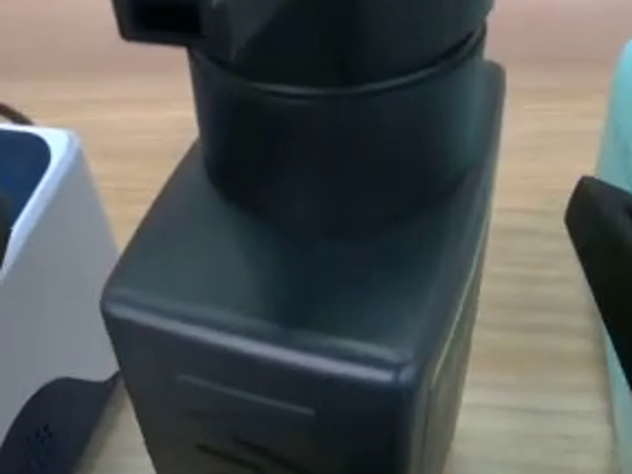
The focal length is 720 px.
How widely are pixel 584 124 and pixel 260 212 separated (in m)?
0.22

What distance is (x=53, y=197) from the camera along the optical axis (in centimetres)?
13.7

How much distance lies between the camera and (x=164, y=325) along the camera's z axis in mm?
75

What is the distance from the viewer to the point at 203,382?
0.254 feet

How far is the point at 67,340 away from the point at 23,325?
18mm

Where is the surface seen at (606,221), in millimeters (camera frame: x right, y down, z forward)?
(43, -2, 113)

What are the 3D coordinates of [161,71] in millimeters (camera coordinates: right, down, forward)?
(-70, -74, 317)

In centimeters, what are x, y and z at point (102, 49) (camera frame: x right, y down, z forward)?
(-10.2, -9.0, 33.5)

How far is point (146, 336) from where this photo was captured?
0.08 m

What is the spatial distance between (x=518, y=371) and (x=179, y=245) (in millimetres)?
131

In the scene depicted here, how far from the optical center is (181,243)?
8.1 cm

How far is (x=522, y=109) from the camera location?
0.28 metres

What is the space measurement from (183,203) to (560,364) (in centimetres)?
13.5

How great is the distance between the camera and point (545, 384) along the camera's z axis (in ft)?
0.61

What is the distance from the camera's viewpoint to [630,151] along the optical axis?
0.594 feet

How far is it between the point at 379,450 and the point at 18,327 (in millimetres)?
82

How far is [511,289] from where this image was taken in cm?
21.1
